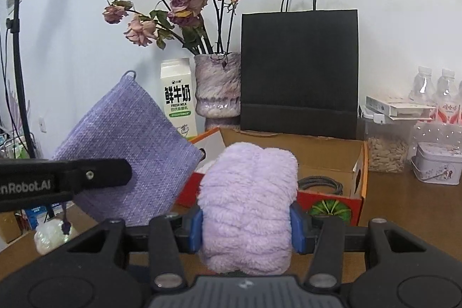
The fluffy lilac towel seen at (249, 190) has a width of 41 millimetres.
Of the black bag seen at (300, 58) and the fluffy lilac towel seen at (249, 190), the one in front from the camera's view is the fluffy lilac towel.
